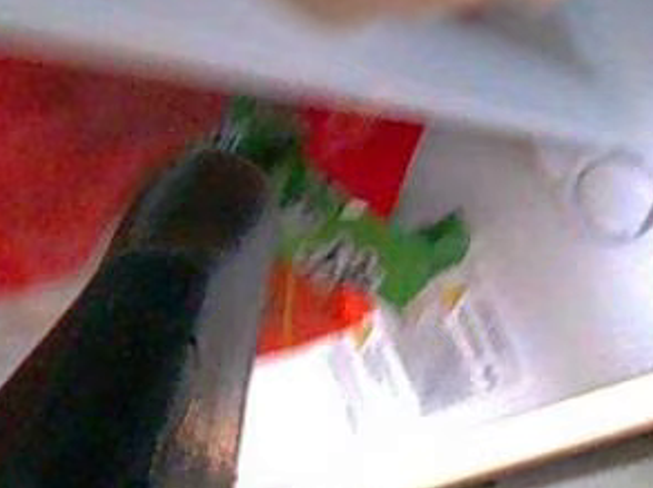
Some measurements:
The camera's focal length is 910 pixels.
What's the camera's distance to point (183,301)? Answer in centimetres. Roughly 7.3cm.
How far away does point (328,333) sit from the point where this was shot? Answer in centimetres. 48.0cm.
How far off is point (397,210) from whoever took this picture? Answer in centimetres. 52.3cm from the camera.
